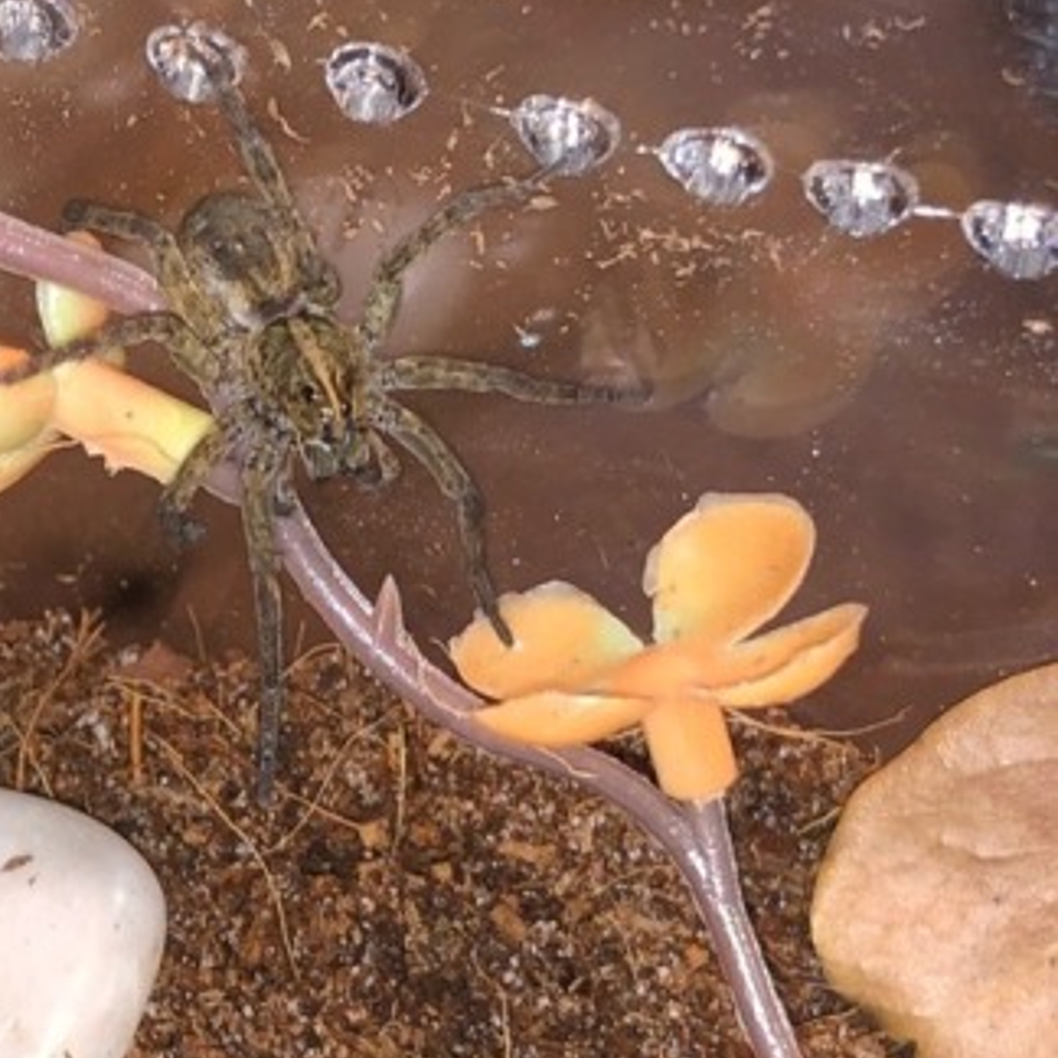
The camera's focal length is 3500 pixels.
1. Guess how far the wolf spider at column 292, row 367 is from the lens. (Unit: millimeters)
279
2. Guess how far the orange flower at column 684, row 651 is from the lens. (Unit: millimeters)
285
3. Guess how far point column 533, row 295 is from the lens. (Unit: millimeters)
283
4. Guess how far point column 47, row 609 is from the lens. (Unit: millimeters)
319
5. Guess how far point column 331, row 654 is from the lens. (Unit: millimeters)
306
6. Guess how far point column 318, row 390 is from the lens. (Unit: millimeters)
278
